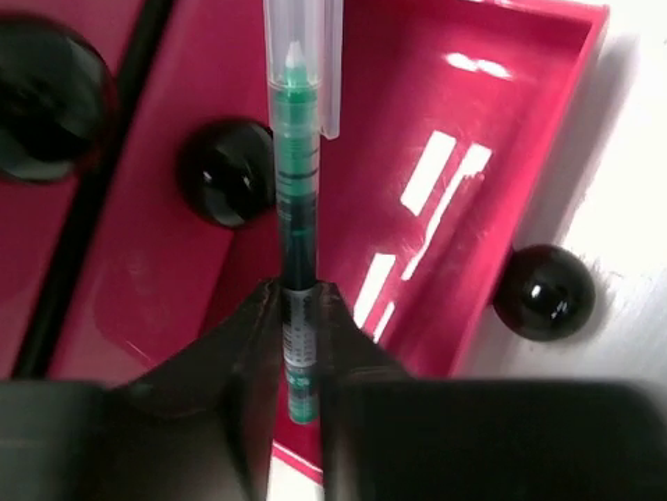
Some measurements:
The range offset of point 632,216 beyond the green pen @ 298,144 is 7.2 centimetres.
The range offset of point 411,7 beyond point 52,29 is 10.2 centimetres.
The range offset of point 368,7 beyond point 81,333 is 6.4 centimetres.
The range offset of point 585,187 beyond point 117,6 is 7.7 centimetres.
The actual distance between point 368,7 and the green pen @ 298,144 is close to 11.6 centimetres.
Measured point to point, point 117,6 and point 632,216 are 16.8 centimetres apart.
Measured in 3D, the distance from point 411,7 to point 52,29 is 13.7 centimetres.
